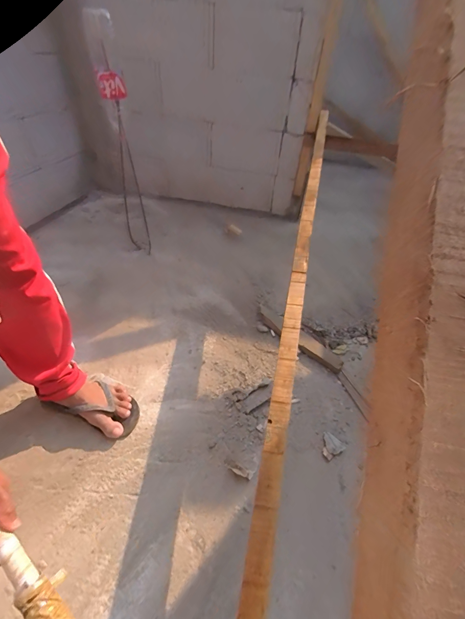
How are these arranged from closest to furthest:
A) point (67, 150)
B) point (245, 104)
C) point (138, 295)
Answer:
1. point (138, 295)
2. point (245, 104)
3. point (67, 150)

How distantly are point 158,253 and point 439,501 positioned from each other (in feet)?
4.183

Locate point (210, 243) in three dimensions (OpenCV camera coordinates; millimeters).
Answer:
(-104, -322, 1402)

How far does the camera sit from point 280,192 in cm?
153.6

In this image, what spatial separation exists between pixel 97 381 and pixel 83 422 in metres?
0.112

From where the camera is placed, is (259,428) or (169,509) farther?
(259,428)

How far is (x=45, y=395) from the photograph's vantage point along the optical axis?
668mm

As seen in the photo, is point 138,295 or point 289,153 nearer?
point 138,295

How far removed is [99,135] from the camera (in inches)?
58.34

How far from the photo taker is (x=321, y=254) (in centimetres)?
139.6

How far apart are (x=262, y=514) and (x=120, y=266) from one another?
1.062 m

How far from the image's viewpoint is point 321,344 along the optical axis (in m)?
0.922

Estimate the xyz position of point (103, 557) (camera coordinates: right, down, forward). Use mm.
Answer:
(-235, 455, 534)

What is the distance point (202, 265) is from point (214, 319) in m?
0.350

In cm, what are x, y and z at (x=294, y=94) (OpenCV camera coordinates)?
(26.6, -92.1, 122.8)

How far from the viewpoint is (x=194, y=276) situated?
1198 millimetres

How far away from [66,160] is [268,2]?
114.0 centimetres

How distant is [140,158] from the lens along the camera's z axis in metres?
1.520

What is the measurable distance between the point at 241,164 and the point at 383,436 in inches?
62.33

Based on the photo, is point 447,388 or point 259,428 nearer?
point 447,388

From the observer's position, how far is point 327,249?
143.5 centimetres

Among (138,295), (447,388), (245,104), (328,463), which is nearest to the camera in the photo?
(447,388)

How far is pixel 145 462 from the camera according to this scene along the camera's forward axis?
65.8 cm
